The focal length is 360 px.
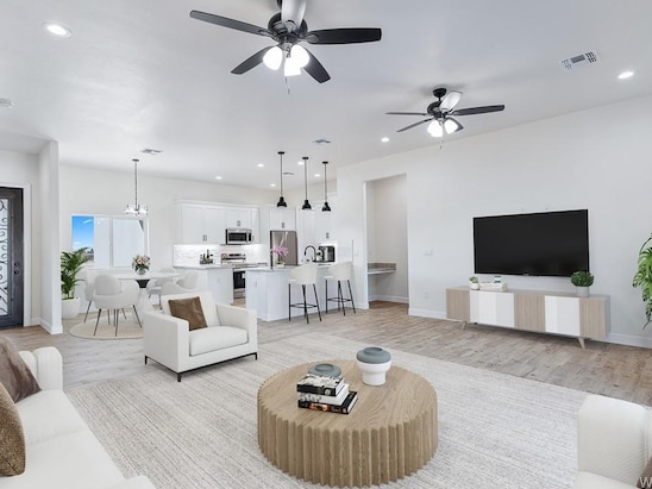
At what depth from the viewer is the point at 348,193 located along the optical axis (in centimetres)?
770

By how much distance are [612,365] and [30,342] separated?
7313 millimetres

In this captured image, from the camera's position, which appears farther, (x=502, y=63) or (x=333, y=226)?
(x=333, y=226)

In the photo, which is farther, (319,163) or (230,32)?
(319,163)

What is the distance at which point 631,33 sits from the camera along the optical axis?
3011mm

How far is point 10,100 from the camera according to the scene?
4.09 m

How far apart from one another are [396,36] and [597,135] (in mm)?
3377

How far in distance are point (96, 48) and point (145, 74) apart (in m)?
0.50

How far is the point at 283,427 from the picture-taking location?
1980 mm

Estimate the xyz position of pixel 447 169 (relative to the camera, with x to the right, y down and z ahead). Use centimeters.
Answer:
(207, -128, 614)

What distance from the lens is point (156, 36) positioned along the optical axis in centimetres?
292

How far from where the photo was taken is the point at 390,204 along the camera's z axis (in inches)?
343

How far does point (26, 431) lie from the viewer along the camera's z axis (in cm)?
168

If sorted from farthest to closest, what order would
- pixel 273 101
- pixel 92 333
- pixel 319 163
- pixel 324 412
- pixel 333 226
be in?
pixel 333 226 > pixel 319 163 > pixel 92 333 > pixel 273 101 > pixel 324 412

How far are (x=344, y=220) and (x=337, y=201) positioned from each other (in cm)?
50

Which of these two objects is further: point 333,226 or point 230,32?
point 333,226

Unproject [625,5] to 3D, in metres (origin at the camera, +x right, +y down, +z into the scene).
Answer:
(2.19, -1.75, 2.65)

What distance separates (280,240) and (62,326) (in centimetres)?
559

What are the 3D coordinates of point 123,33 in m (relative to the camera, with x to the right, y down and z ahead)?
(-1.61, -1.68, 2.87)

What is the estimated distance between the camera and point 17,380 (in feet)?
6.52

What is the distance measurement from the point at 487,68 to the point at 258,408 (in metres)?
3.65

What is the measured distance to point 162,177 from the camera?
8589 millimetres

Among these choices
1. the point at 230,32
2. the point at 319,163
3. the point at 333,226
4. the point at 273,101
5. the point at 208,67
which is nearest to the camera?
the point at 230,32
